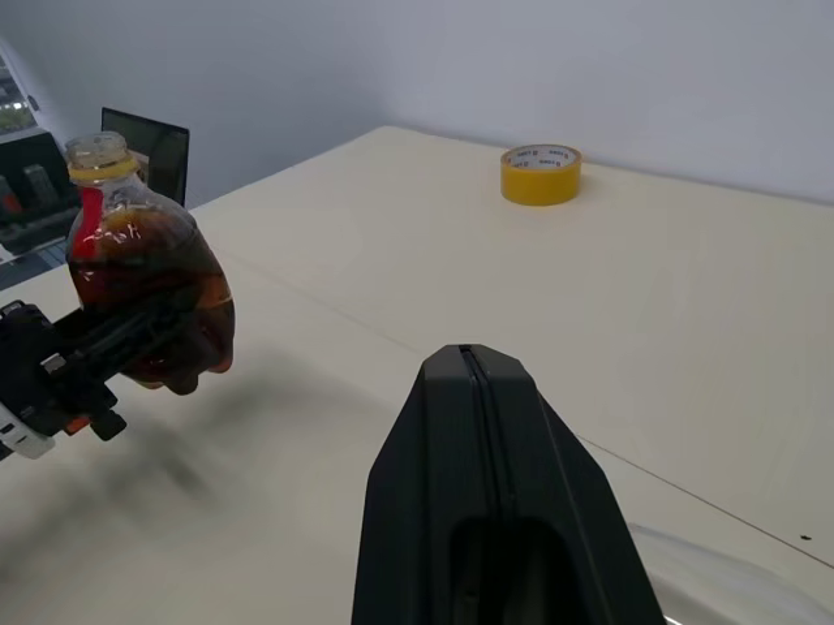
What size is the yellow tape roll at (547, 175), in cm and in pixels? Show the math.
True size: about 8.1 cm
Opposite edges: (502, 175), (579, 175)
Apparent size = 579 - 502 = 77 px
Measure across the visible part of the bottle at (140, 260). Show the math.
True size: about 6.8 cm
Opposite edges: (78, 296), (197, 228)
Apparent size = sqrt((197 - 78)^2 + (296 - 228)^2) = 137 px
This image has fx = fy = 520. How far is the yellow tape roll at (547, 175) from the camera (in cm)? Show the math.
Distance = focal length * true size / apparent size = 520 * 8.1 / 77 = 54.7 cm
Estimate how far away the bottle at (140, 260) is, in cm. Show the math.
Distance = focal length * true size / apparent size = 520 * 6.8 / 137 = 25.8 cm
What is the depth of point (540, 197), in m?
0.550
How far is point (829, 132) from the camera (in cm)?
46.4
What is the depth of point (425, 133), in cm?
78.4
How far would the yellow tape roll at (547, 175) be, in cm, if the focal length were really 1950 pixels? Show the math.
Distance = focal length * true size / apparent size = 1950 * 8.1 / 77 = 205.1 cm
